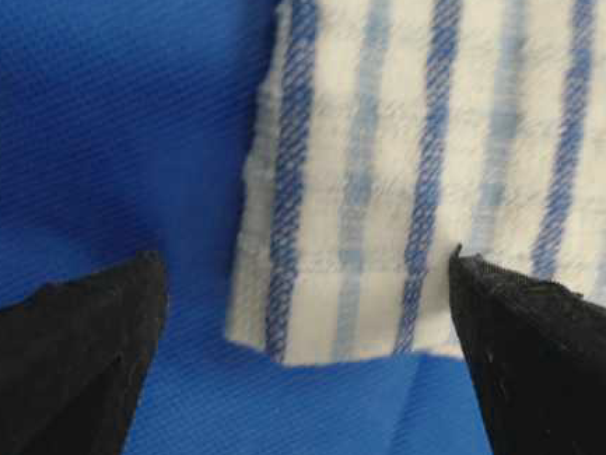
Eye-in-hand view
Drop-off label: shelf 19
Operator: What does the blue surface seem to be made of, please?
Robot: It seems to be made of woven fabric.
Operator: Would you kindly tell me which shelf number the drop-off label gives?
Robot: The drop-off label gives shelf 19.
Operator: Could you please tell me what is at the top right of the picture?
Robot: A striped cloth
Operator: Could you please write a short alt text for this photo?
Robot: A striped cloth lies on a blue fabric surface between two dark gripper fingers.
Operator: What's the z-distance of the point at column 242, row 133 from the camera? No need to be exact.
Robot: It's 15 centimetres away.
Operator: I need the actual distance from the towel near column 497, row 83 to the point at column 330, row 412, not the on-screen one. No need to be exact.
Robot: Somewhere around 7 centimetres.
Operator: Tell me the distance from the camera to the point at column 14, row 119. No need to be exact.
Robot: Looks like 14 centimetres.
